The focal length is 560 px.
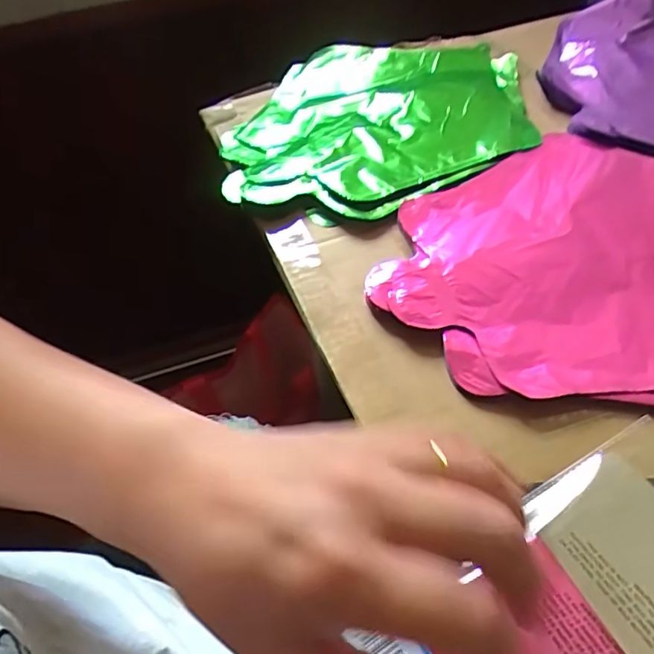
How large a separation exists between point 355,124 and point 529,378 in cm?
28.5

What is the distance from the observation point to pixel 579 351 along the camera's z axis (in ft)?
1.003

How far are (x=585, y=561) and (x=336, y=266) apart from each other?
219 mm

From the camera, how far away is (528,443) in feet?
0.921

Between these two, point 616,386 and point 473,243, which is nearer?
point 616,386

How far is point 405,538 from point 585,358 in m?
0.190

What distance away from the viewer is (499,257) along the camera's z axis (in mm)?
357

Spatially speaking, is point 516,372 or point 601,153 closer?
point 516,372

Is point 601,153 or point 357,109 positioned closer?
point 601,153

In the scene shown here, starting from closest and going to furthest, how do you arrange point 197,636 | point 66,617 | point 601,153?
point 66,617
point 197,636
point 601,153

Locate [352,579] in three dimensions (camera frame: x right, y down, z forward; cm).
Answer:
(0.7, 6.7, 15.0)

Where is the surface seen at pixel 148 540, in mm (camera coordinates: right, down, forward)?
(-61, 73, 193)

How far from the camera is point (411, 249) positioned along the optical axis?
1.208 feet

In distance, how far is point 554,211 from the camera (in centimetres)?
38.4

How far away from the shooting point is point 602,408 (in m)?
0.288

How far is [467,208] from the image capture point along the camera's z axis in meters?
0.394

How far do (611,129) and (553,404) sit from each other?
0.903 ft

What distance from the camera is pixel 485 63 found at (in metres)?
0.551

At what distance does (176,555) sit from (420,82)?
48.9 cm

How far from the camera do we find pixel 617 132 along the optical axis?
1.472 ft

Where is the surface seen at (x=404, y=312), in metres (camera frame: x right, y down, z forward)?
(0.045, -0.008, 0.329)

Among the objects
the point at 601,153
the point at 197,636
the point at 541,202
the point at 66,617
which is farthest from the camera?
the point at 601,153
